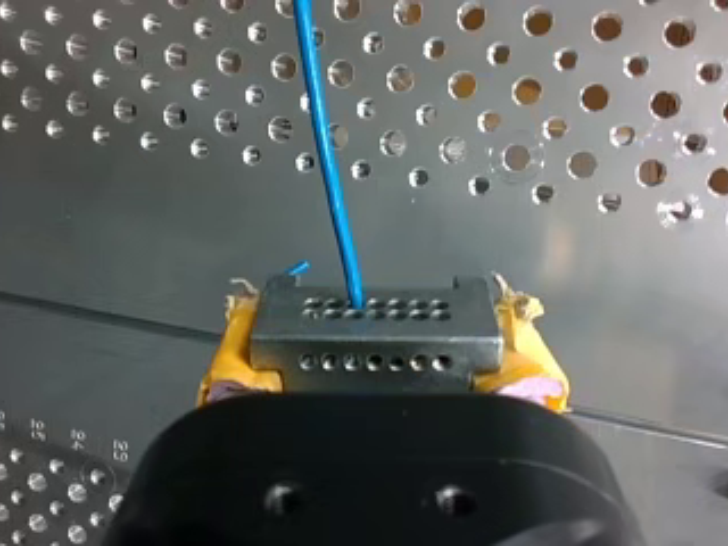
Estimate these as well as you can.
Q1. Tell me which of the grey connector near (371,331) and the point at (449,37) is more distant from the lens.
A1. My answer is the point at (449,37).

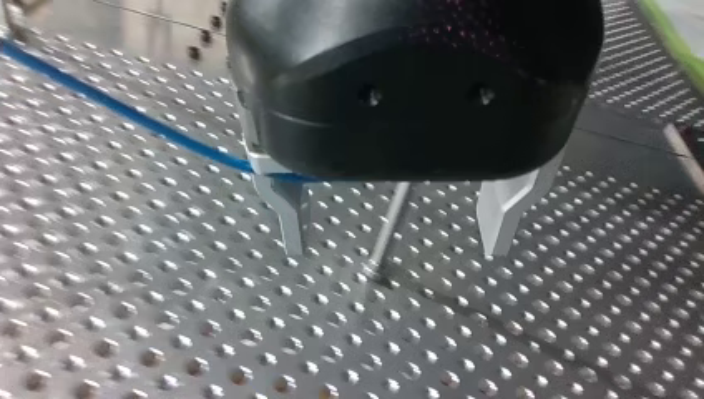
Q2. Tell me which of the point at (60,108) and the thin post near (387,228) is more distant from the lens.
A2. My answer is the point at (60,108).

